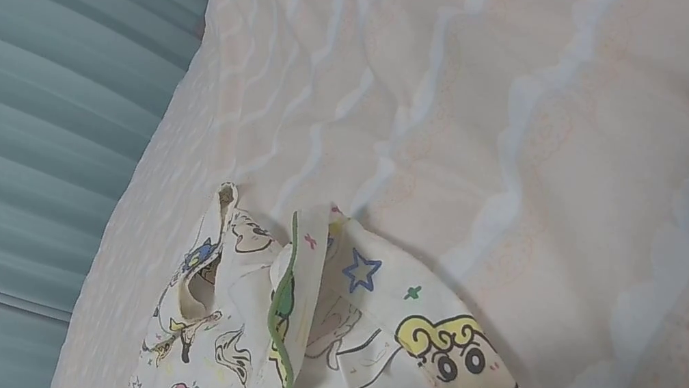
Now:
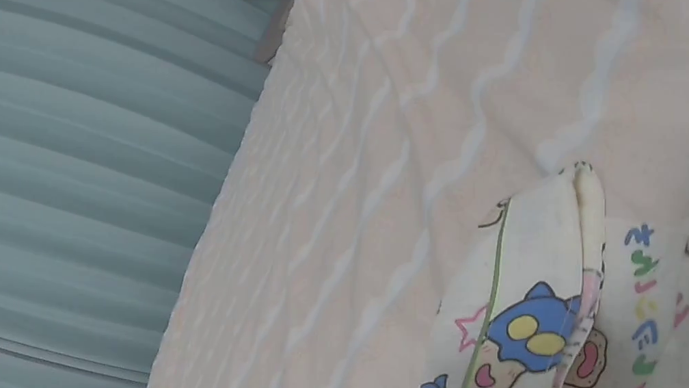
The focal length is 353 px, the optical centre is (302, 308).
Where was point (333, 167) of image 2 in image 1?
[194, 157]
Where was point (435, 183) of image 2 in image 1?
[216, 181]
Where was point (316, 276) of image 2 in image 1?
[168, 230]
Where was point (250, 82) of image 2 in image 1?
[185, 54]
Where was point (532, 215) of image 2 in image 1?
[215, 205]
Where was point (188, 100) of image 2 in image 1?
[128, 66]
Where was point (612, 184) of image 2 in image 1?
[259, 190]
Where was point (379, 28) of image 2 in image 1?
[231, 62]
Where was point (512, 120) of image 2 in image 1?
[249, 149]
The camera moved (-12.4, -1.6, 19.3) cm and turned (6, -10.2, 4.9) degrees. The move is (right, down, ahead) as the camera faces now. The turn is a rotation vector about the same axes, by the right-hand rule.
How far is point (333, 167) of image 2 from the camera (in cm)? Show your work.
In image 1: (194, 157)
Lens distortion: too large to triangulate
Depth by eye ≈ 36.6 cm
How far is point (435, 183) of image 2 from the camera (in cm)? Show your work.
In image 1: (216, 181)
Lens distortion: too large to triangulate
Depth by eye ≈ 21.5 cm
